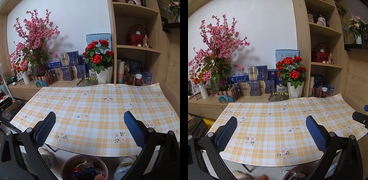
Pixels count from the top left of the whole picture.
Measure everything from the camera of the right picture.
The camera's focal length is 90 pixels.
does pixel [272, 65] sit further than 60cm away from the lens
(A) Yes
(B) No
(A) Yes
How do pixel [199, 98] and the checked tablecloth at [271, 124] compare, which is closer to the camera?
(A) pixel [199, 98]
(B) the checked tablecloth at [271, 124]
(B) the checked tablecloth at [271, 124]
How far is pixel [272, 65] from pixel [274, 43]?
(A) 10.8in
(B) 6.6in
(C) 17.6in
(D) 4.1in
(A) 10.8in
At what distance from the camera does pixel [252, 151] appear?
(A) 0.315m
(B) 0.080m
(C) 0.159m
(A) 0.315m
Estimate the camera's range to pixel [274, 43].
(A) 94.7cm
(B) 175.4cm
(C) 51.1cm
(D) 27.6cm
(A) 94.7cm
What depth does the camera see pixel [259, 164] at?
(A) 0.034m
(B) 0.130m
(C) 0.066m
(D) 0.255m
(D) 0.255m
